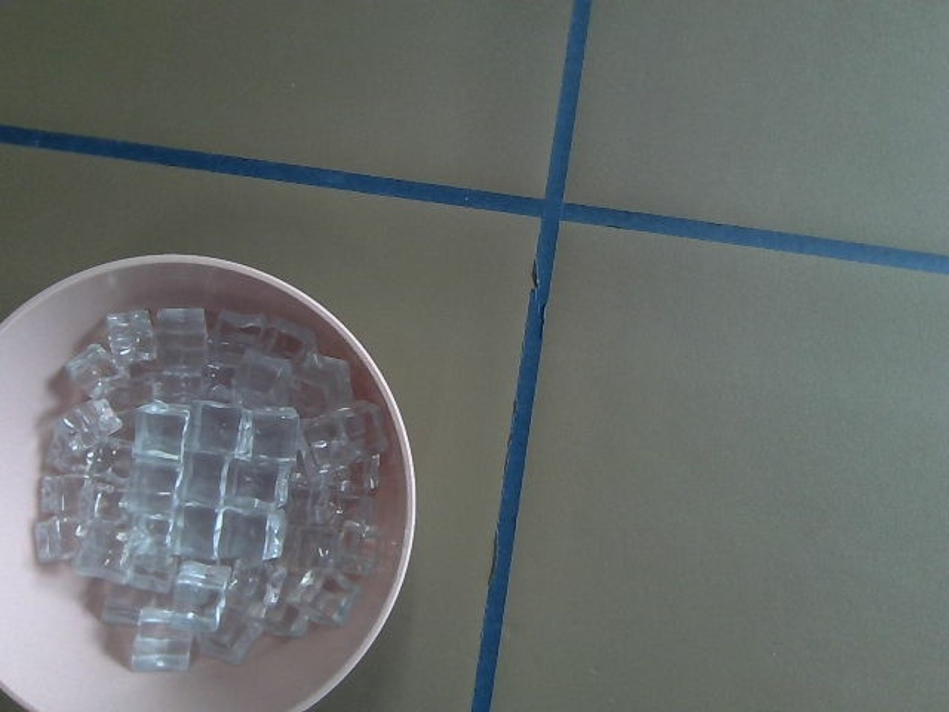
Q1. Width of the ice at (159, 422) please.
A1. 23 mm

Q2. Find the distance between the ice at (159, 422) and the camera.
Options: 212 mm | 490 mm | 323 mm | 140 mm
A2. 323 mm

